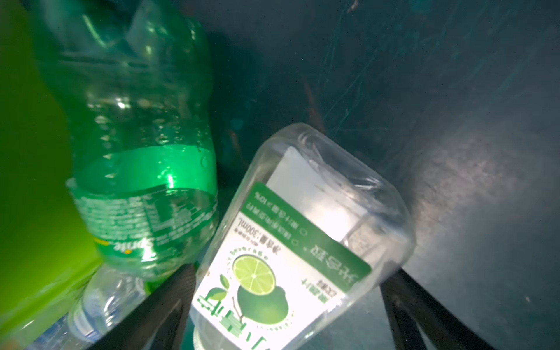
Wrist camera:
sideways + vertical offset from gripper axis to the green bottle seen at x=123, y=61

Move 57mm to the left and 86mm up.

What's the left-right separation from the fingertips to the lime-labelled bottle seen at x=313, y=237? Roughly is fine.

Just about 14mm to the right.

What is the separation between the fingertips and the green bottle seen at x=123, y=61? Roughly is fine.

105mm, roughly.

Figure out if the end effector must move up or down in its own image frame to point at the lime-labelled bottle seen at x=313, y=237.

Move up in the image.

